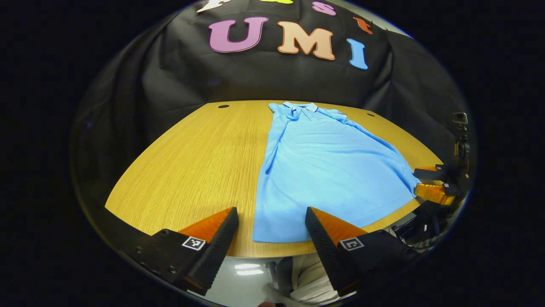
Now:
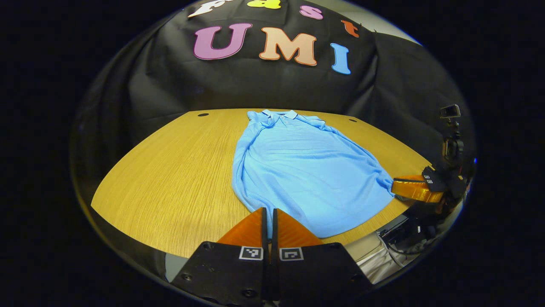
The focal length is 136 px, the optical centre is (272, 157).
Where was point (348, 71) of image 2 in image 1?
[365, 67]
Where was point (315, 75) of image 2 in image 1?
[334, 69]
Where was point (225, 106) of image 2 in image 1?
[245, 98]
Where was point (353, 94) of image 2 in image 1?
[370, 88]
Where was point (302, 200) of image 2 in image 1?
[335, 191]
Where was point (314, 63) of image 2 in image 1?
[332, 57]
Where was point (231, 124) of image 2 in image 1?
[256, 116]
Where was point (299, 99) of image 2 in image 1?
[318, 93]
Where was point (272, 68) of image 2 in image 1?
[290, 61]
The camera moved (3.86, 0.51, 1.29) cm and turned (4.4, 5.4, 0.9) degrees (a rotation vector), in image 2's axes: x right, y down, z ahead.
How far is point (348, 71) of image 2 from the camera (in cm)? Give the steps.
In image 1: (365, 67)
Lens distortion: too large to triangulate
Depth ≈ 61.7 cm
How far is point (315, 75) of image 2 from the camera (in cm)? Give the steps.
In image 1: (334, 69)
Lens distortion: too large to triangulate
Depth ≈ 62.4 cm
